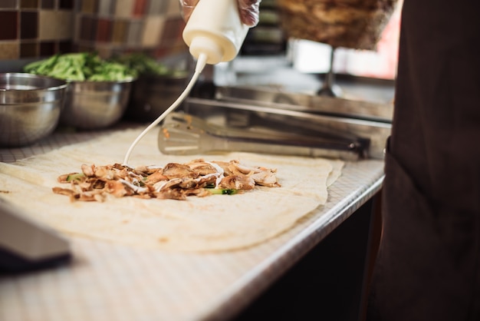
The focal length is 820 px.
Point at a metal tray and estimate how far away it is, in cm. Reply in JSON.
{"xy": [290, 120], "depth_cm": 112.9}
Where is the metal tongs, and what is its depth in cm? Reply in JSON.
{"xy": [250, 140], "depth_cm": 104.4}
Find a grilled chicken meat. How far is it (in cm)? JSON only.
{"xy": [162, 180], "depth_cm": 88.5}
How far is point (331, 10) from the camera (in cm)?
115.9
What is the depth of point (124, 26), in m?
1.265
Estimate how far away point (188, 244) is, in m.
0.760
